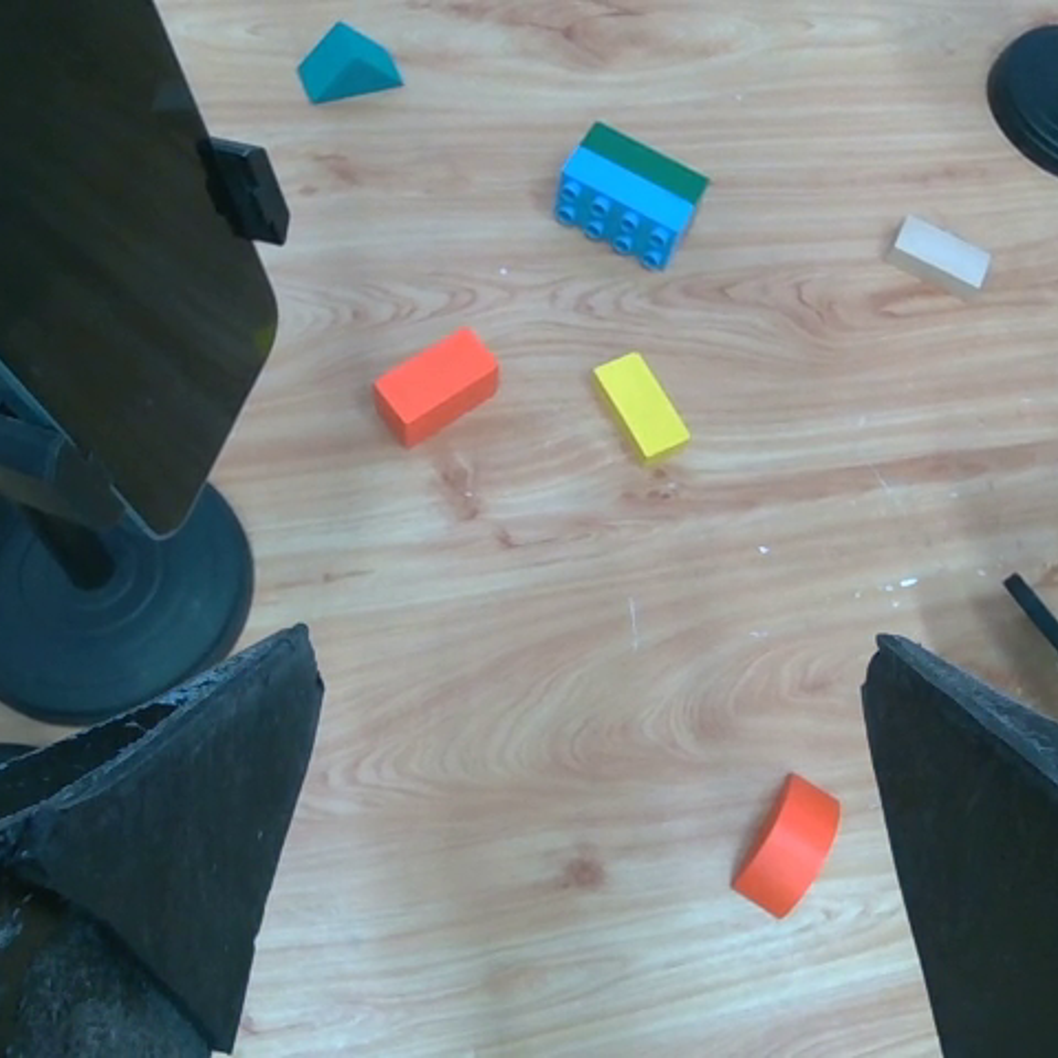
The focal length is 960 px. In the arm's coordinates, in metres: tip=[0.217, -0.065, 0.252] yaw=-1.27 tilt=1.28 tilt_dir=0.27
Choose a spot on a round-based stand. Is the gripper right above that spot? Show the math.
Round-based stand: pixel (71, 651)
Where the gripper would land: (504, 817)
Error right in the image ≈ -0.166 m
Error up in the image ≈ 0.053 m
Image right, in the arm's axes = (cos(yaw), sin(yaw)) = (cos(-1.27), sin(-1.27)) = (0.296, -0.955)
Image up, in the arm's axes = (-sin(yaw), cos(yaw)) = (0.955, 0.296)
Move = error right × image right + error up × image up = -0.166 × (0.296, -0.955) + 0.053 × (0.955, 0.296) = (0.001, 0.174) m
New position = tip + move = (0.217, -0.065) + (0.001, 0.174) = (0.218, 0.109) m
Distance to move = √(0.001² + 0.174²) = 0.174 m
Lined up (within 0.02 m)? 0.174 ≥ 0.02, so no
